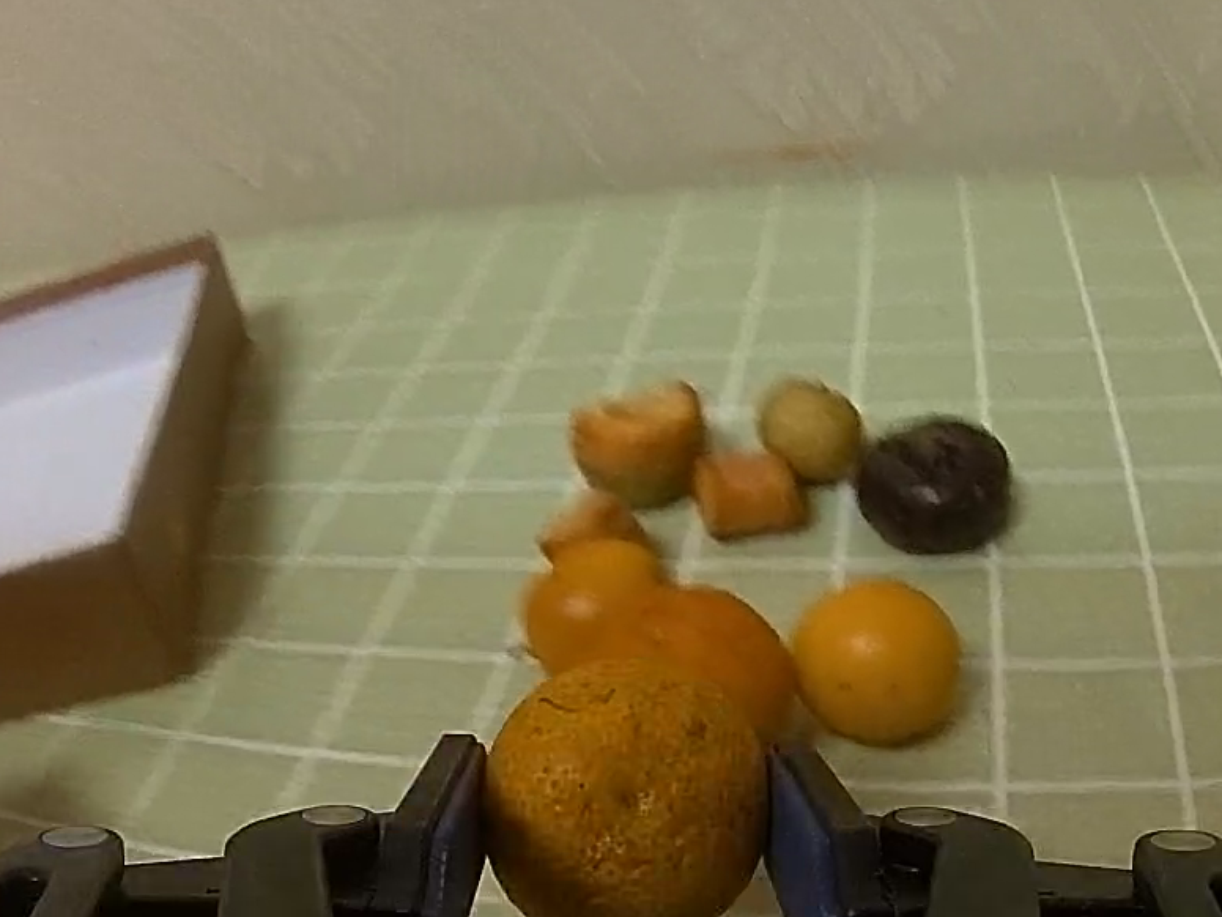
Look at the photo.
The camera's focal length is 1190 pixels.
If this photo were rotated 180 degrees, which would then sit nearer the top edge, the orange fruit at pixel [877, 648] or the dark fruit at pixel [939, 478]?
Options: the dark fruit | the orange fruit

the orange fruit

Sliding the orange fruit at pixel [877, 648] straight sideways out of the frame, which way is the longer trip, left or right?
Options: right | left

left

